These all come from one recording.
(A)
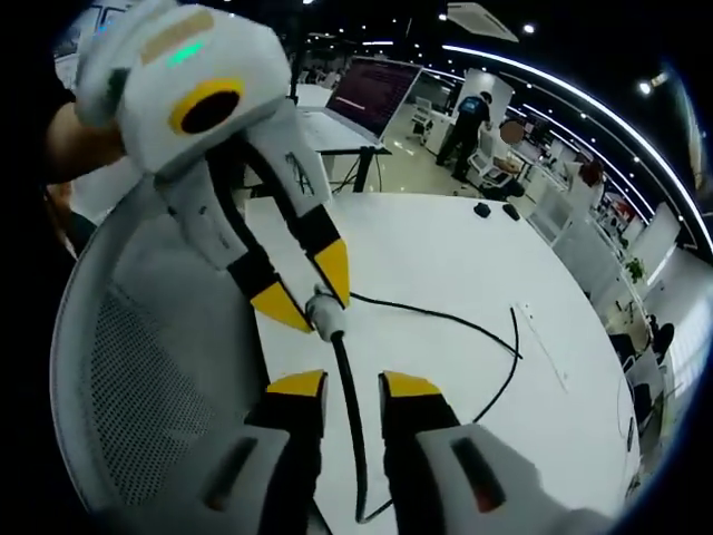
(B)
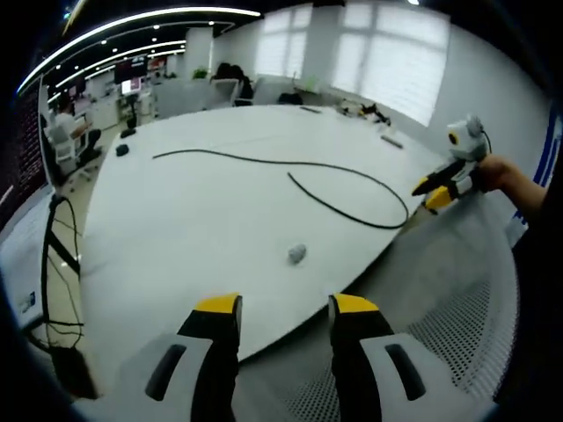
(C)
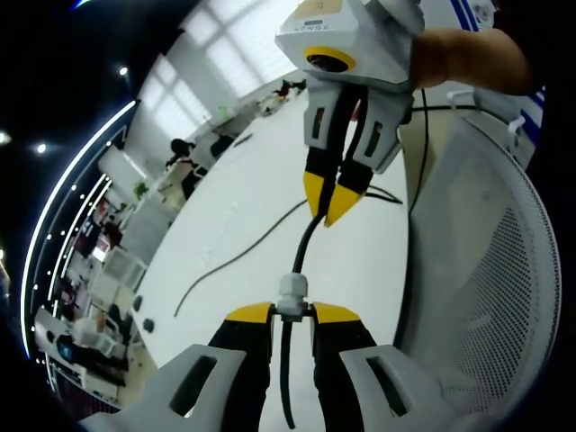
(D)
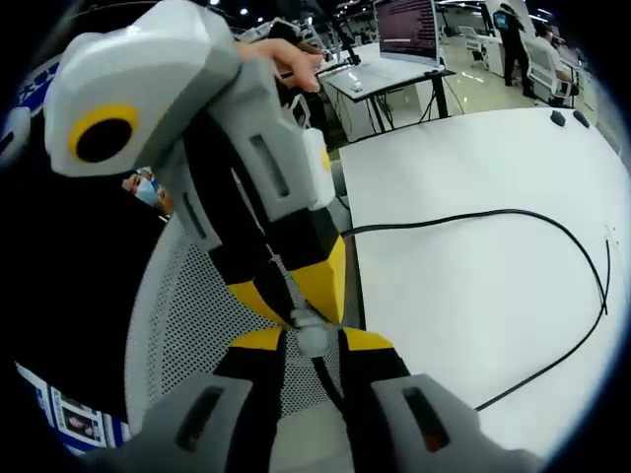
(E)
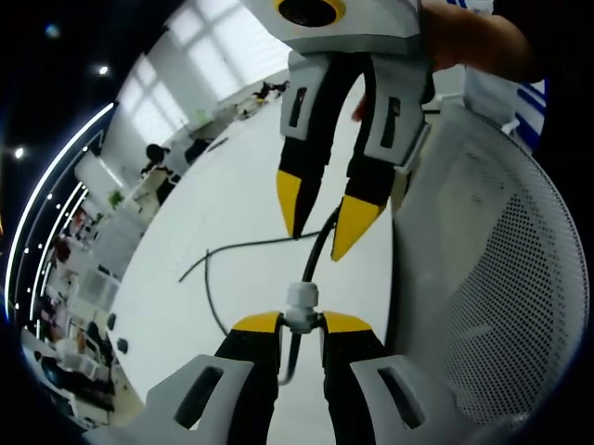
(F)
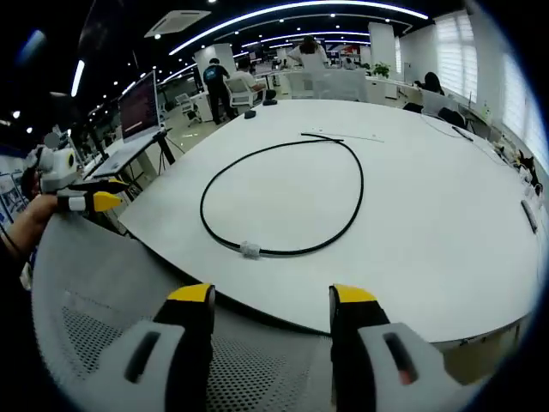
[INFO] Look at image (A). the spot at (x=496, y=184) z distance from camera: 224.6 cm.
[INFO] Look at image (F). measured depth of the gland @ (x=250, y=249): 27.4 cm.
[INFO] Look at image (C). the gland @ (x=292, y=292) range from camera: 11.2 cm.
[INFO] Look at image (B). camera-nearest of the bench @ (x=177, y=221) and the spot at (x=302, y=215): The bench @ (x=177, y=221).
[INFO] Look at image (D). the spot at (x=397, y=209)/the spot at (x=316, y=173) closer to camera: The spot at (x=316, y=173).
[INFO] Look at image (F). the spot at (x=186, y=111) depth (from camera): 370.1 cm.
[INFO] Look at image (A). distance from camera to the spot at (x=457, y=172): 304.5 cm.
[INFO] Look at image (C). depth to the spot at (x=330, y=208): 15.3 cm.
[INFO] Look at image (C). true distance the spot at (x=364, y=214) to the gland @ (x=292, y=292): 33.9 cm.
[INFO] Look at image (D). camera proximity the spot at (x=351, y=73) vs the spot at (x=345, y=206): The spot at (x=345, y=206).
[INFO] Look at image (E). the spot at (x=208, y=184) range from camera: 78.0 cm.
